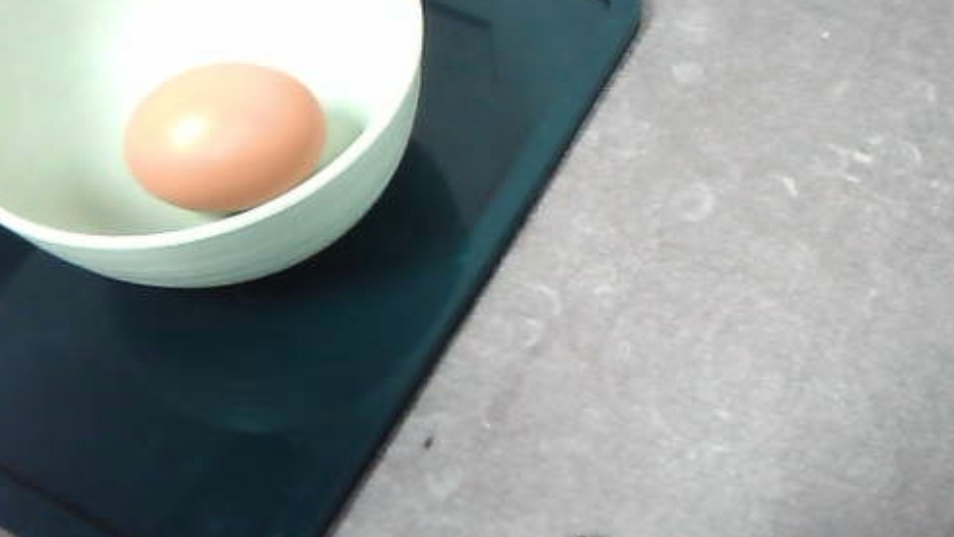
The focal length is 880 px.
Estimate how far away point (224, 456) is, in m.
0.249
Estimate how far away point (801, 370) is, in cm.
26.1
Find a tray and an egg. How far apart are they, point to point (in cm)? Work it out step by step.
Tray: at (175, 440), depth ≈ 25.1 cm
Egg: at (222, 137), depth ≈ 25.3 cm
Difference in the image plane ≈ 8.8 cm
Depth difference = 25.3 − 25.1 = 0.2 cm
Distance = √(difference in the image plane² + depth difference²) = √(8.8² + 0.2²) = 8.8 cm
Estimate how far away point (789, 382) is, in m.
0.259
